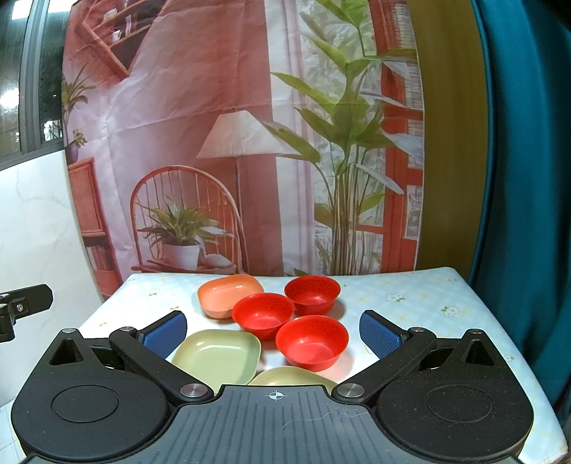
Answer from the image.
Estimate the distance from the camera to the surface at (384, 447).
38mm
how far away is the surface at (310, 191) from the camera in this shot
691mm
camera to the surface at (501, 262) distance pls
448mm
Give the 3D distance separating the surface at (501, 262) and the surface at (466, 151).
349mm
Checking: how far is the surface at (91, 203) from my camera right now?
840mm
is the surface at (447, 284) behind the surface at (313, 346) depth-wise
yep
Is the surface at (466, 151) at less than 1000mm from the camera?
yep
